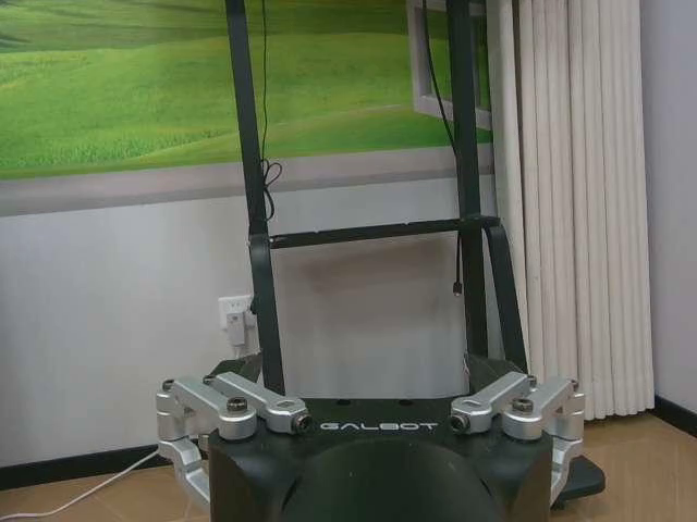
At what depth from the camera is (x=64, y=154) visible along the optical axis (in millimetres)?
1022

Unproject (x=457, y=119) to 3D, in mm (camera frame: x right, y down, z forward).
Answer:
(279, -354, 1031)

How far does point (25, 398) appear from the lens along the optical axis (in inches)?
42.29

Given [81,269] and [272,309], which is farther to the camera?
[81,269]

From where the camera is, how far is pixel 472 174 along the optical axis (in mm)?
1039

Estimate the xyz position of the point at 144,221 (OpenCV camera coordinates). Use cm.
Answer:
(-49.9, -10.8, 106.5)

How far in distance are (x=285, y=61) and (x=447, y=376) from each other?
3.142 feet

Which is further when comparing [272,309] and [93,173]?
[93,173]

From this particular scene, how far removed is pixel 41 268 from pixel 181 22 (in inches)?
27.34

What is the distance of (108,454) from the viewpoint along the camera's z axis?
43.74 inches

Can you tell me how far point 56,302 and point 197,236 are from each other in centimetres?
38.7

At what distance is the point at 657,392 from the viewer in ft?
3.77

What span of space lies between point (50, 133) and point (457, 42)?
39.22 inches

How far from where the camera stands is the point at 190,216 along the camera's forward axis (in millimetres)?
1079

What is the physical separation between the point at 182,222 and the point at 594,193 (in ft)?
3.40

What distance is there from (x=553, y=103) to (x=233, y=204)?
826mm

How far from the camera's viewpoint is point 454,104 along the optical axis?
3.409 ft

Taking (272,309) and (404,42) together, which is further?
(404,42)

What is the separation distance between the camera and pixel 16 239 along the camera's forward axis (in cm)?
102.9

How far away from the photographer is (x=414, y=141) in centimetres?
113.4

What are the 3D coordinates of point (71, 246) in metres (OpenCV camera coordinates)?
(-0.674, -0.044, 1.049)
